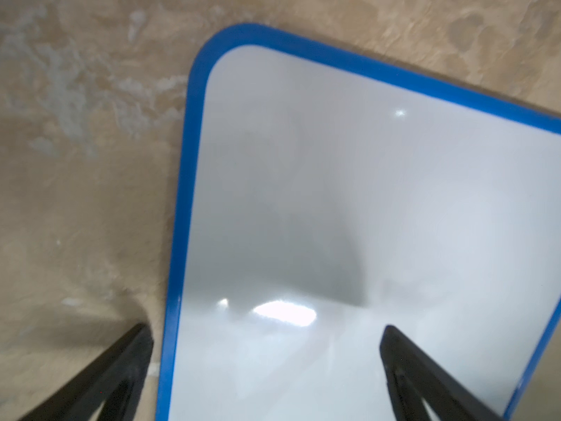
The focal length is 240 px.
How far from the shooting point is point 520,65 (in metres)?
0.099

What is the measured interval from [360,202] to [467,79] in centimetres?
6.0

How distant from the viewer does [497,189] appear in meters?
0.112

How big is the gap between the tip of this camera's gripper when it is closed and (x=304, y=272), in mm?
28

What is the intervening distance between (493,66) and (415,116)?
37 millimetres

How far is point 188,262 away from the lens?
8.9 centimetres

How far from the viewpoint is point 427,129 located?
0.316 feet

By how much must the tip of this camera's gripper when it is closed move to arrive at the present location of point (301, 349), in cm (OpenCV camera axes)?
(1.5, 1.3, 1.7)

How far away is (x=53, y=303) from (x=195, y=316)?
5.0cm

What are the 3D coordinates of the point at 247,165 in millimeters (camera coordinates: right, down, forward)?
(-12, -15, 85)

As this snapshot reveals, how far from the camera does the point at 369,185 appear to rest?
9.8 centimetres

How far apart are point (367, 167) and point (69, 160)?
0.104 meters

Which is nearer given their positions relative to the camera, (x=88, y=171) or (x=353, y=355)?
(x=88, y=171)

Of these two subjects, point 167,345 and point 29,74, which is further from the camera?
point 167,345

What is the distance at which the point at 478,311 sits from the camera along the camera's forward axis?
0.432 ft

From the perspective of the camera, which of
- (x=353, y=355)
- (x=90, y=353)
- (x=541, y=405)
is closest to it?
(x=90, y=353)

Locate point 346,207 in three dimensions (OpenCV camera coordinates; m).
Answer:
(0.027, -0.001, 0.098)

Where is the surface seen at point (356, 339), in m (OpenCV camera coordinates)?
(0.037, 0.059, 0.119)

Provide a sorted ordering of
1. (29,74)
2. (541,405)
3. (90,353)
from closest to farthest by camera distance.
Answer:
(29,74) → (90,353) → (541,405)

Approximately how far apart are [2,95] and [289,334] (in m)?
0.128

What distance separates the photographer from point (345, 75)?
0.275 ft

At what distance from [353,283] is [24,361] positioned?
13.3cm

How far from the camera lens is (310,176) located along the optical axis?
0.299 feet

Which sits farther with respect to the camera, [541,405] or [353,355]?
[541,405]

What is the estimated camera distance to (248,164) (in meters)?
0.085

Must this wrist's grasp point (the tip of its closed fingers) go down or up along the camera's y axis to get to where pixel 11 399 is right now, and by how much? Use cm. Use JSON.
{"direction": "down", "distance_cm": 2.1}

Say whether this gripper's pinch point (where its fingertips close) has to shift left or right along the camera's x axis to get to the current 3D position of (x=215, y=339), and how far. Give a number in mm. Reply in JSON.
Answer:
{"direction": "left", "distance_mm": 23}
